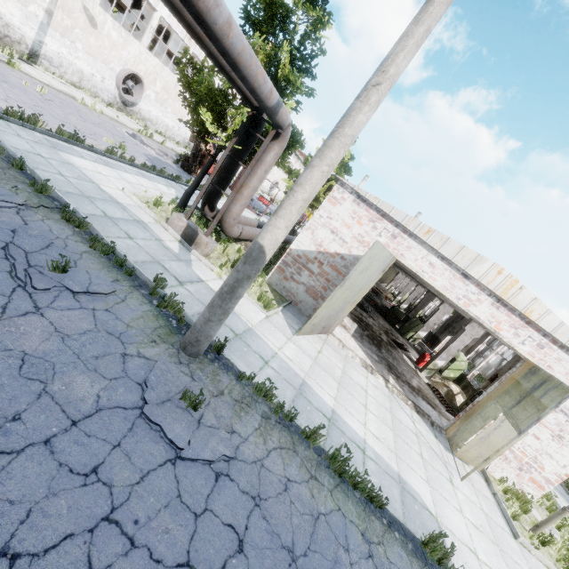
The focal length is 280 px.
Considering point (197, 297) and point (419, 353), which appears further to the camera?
point (419, 353)

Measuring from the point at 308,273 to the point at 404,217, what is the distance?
4113mm

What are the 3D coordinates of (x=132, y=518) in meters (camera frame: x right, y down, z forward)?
(-1.58, 2.43, 2.96)

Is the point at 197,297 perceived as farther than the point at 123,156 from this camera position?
No

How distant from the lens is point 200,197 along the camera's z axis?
9.88m

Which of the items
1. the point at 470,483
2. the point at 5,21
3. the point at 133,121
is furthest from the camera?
the point at 133,121

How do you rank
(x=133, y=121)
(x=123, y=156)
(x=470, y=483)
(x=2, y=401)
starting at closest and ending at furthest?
(x=2, y=401), (x=470, y=483), (x=123, y=156), (x=133, y=121)

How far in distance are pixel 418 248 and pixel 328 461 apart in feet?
25.7

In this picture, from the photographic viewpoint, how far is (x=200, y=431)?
4.29 m

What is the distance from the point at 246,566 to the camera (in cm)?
325

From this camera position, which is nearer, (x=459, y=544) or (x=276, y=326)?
(x=459, y=544)

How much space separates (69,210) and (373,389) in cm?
1044

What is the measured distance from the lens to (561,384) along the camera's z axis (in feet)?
25.2

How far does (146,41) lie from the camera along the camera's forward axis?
22.3 metres

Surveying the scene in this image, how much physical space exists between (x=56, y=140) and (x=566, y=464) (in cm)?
2106

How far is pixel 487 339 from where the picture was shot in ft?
63.5

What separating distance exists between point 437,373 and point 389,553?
16.2 m

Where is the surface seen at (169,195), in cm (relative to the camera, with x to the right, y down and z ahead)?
(-549, -426, 1357)

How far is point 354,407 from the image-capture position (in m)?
7.95

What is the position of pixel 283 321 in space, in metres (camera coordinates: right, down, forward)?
(-0.05, 1.27, 9.77)

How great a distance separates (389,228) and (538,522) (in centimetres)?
1049

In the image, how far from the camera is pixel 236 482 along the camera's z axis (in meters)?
4.00

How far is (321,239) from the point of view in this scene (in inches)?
444
